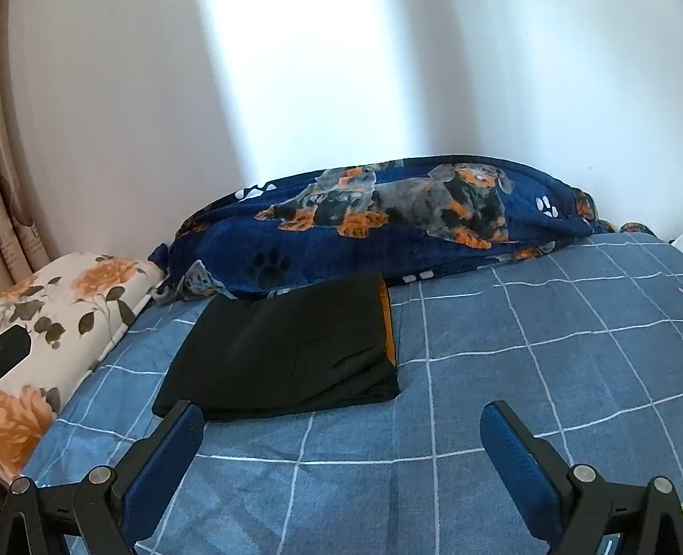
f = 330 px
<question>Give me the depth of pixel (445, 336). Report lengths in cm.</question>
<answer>38.8cm</answer>
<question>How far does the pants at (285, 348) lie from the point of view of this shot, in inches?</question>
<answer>15.6in</answer>
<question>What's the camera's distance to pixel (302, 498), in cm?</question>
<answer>23.9cm</answer>
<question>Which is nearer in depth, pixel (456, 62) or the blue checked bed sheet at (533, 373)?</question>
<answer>the blue checked bed sheet at (533, 373)</answer>
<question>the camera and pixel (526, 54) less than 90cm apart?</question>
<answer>yep</answer>
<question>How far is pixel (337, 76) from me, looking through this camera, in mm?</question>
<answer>553mm</answer>
